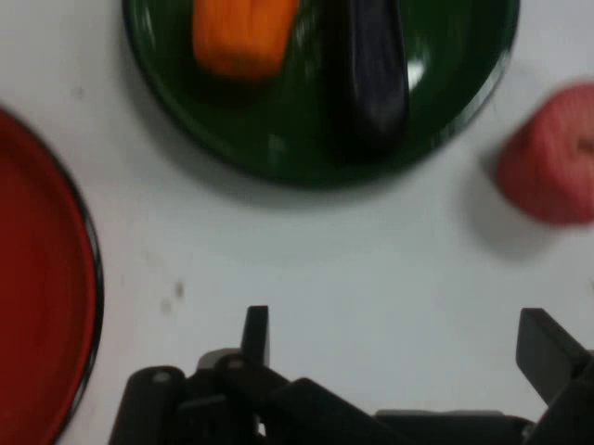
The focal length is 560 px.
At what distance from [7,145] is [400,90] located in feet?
0.71

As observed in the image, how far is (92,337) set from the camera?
301mm

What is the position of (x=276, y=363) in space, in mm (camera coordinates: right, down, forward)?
(-13, 83, 329)

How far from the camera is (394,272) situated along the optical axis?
334 millimetres

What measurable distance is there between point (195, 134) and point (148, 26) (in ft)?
0.22

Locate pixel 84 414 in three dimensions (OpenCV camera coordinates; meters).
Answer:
(-0.122, 0.111, 0.325)

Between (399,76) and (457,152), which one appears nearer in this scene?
(399,76)

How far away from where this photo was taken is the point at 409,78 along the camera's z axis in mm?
342

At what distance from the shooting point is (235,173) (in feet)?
1.10

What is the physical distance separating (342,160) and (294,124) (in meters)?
0.04

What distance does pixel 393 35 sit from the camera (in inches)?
11.96

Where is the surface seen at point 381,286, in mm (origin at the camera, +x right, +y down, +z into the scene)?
(50, 38, 334)

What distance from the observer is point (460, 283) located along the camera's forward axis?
1.098 ft

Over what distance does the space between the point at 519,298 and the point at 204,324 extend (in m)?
0.19

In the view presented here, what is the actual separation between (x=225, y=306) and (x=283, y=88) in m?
0.14

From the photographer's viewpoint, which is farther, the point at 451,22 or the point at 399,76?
the point at 451,22

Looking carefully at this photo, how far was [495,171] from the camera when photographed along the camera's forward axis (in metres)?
0.34

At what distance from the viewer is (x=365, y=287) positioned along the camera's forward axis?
33.3 centimetres

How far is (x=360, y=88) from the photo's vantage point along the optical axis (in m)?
0.30

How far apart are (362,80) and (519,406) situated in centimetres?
20.9
